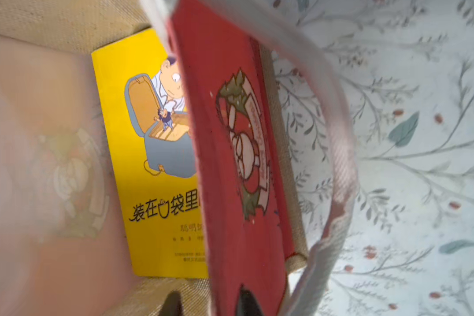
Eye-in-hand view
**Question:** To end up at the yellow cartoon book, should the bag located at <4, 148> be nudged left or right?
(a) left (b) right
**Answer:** b

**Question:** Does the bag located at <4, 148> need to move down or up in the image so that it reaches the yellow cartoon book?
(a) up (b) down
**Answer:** a

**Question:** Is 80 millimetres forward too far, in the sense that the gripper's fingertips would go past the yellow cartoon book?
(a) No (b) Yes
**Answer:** a

